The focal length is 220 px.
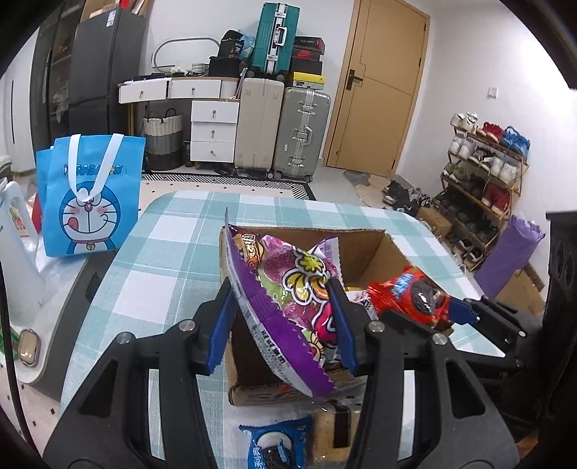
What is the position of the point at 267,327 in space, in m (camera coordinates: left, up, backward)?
(0.006, -0.043, -0.088)

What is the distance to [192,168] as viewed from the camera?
6.148 ft

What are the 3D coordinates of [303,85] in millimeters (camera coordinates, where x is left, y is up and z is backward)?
(-184, 1174, -1584)

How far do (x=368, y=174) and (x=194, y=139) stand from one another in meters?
1.94

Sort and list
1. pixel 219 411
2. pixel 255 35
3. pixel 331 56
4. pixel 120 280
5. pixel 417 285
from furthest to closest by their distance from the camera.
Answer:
pixel 331 56
pixel 255 35
pixel 120 280
pixel 219 411
pixel 417 285

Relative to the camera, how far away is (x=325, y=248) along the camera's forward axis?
5.67 inches

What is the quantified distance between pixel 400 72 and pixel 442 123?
2.445ft

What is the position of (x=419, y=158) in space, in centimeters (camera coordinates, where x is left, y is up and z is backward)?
(-155.2, 76.4, -206.9)

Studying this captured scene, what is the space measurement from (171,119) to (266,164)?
91.9 cm

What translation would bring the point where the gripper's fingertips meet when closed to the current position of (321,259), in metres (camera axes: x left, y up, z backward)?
(-0.024, 0.015, 0.000)

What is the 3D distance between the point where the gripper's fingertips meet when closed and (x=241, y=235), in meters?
0.04

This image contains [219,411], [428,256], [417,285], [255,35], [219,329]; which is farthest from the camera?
[255,35]

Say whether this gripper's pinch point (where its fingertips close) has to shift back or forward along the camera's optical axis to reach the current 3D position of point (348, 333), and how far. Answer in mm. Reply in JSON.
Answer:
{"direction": "back", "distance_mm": 55}

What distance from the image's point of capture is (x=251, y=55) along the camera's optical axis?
4.598 feet

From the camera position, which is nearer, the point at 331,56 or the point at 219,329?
the point at 219,329

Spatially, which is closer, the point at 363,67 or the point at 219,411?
the point at 219,411

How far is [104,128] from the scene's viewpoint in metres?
1.27

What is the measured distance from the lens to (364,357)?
0.211 feet

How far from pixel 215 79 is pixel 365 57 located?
1538 mm

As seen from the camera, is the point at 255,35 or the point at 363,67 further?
the point at 363,67

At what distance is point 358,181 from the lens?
7.341 ft

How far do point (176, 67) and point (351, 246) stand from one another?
2117 millimetres

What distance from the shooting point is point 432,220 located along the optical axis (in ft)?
4.59

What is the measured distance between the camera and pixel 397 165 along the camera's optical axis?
8.049 feet

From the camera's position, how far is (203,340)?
7.0cm

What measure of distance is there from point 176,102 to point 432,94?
2.69m

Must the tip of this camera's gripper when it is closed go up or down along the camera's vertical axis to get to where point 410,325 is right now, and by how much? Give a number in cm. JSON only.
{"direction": "down", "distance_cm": 2.7}
